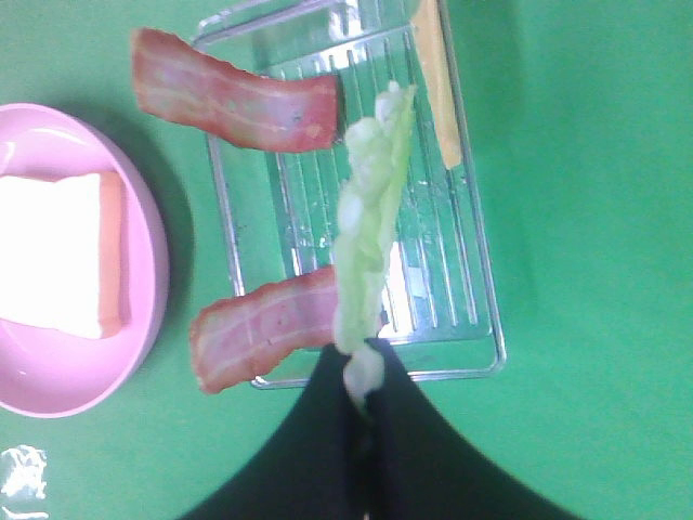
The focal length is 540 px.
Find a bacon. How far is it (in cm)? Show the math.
Location: (184, 86)
Endpoints: (132, 71), (335, 123)
Apparent size = sqrt((335 - 132)^2 + (123 - 71)^2) = 210 px
Real size: about 10.7 cm
Depth = focal length * real size / apparent size = 540 * 10.7 / 210 = 27.5 cm
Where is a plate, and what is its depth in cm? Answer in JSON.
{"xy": [56, 374], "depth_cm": 38.8}
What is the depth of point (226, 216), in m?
0.33
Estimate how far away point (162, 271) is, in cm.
33.6
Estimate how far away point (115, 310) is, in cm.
36.0
